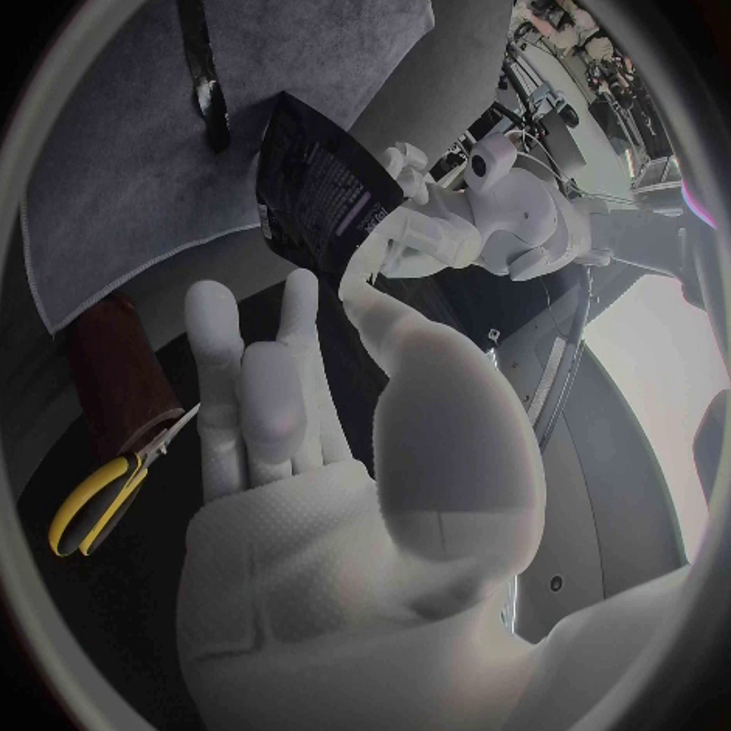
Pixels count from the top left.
Q1. Can you tell me whether pixel (235, 287) or pixel (253, 166) is closer to the camera?
A1. pixel (253, 166)

Q2. Of pixel (214, 202) and pixel (247, 286), which lies nearer to the camera?
A2. pixel (214, 202)

Q3. please estimate depth for pixel (505, 286)
Give it in mm.
A3. roughly 2115 millimetres

